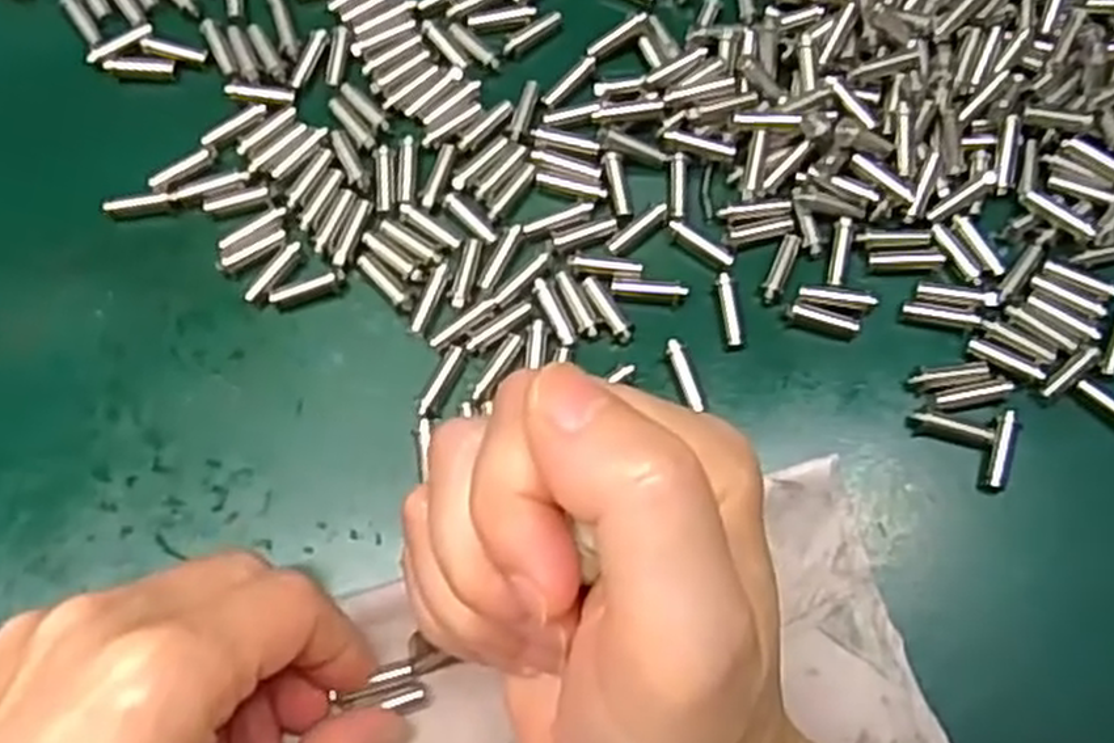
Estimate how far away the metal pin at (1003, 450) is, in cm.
25.8
